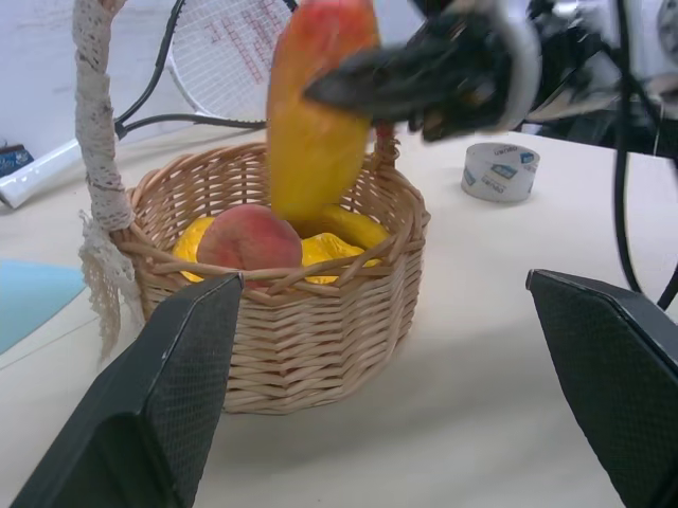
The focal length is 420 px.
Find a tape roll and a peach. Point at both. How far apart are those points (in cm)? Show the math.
Tape roll: at (500, 169), depth ~ 49.6 cm
Peach: at (246, 238), depth ~ 24.2 cm
Gap across the image ~ 26.3 cm
Depth gap = 49.6 - 24.2 = 25.4 cm
Straight-line distance = sqrt(gap across the image**2 + depth gap**2) = sqrt(26.3**2 + 25.4**2) = 36.6 cm
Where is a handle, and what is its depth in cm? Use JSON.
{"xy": [36, 177], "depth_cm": 54.0}
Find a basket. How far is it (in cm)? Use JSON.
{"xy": [311, 341], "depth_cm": 22.8}
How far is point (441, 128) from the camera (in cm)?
21.0
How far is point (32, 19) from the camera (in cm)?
59.4
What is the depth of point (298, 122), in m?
0.219
